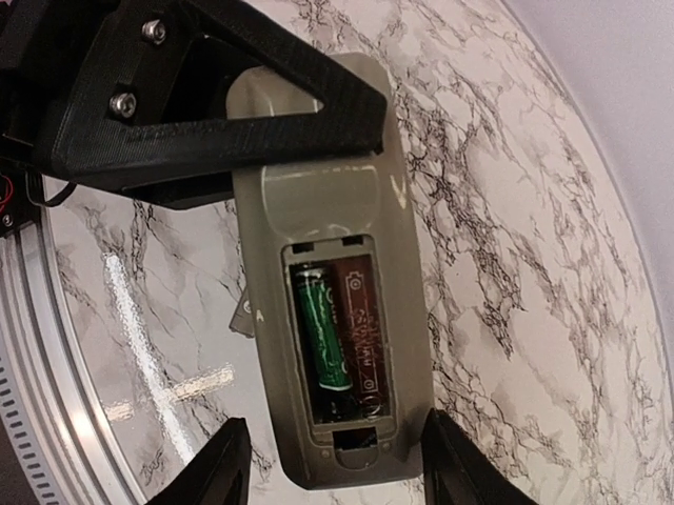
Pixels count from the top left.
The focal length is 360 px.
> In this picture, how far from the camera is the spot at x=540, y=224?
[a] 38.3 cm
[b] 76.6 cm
a
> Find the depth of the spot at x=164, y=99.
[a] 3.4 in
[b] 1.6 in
a
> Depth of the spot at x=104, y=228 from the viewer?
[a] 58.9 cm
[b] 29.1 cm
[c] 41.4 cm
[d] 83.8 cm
b
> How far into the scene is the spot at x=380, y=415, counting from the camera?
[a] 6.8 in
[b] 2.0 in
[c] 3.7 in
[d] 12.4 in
c
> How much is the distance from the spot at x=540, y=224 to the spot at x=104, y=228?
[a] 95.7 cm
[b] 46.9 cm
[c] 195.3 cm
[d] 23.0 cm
b
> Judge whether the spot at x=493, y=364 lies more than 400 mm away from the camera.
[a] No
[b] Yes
a
